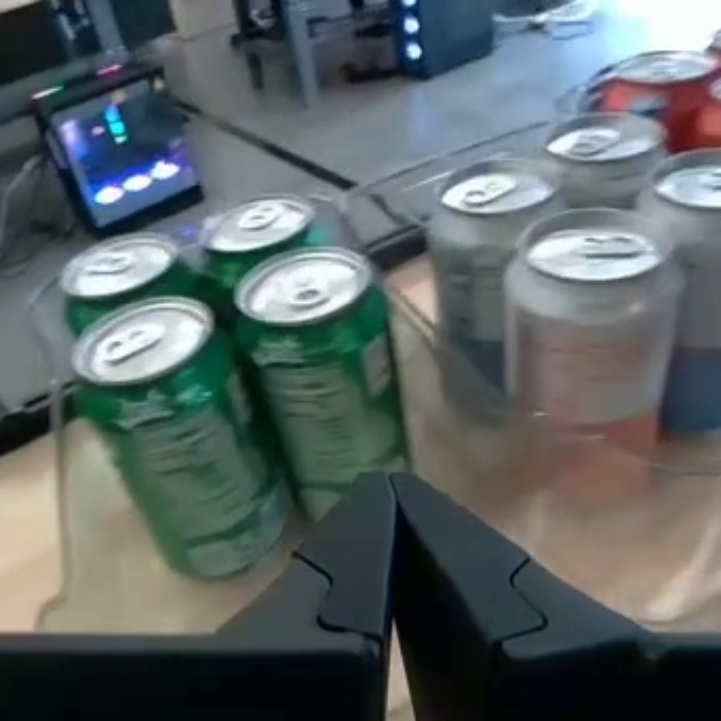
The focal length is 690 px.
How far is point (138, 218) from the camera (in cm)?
276.3
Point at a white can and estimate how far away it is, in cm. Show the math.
Position in the image: (603, 150)
Edge pixels: (542, 160), (658, 160)
Size in pixels = 658 − 542 = 116 px
Physical size ≈ 5.1 cm
Distance from the camera = focal length × physical size ÷ size in pixels = 690 × 5.1 ÷ 116 = 30.3 cm
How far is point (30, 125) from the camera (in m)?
2.936
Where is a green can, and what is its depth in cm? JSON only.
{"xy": [163, 401], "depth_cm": 25.2}
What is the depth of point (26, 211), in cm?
292.9
